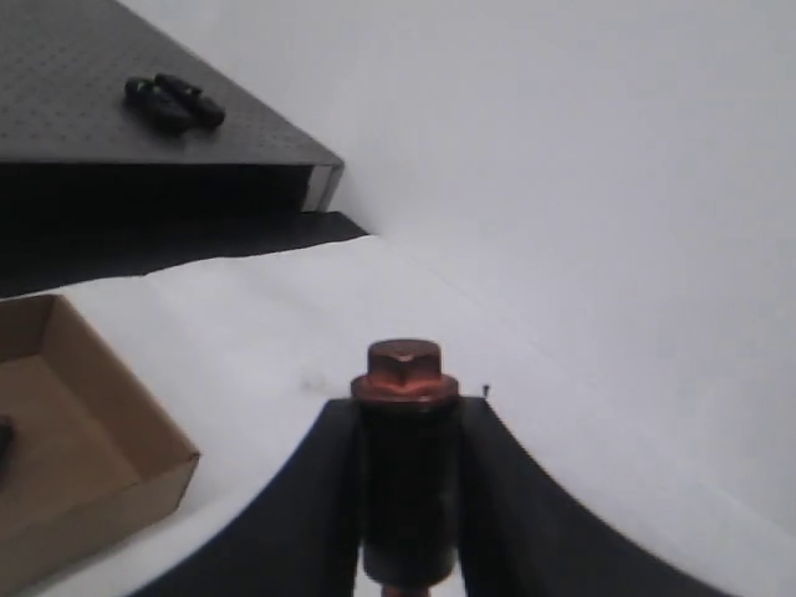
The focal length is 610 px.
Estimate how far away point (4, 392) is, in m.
0.36
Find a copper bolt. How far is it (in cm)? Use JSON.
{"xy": [404, 367], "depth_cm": 10.9}
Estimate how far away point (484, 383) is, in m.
0.60
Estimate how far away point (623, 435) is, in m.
0.62
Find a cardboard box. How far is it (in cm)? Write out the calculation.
Location: (101, 463)
Edges: (14, 445), (193, 445)
Size in pixels = 193 - 14 = 179 px
Real size ≈ 10.0 cm
Depth = focal length × real size / size in pixels = 610 × 10.0 / 179 = 34.1 cm
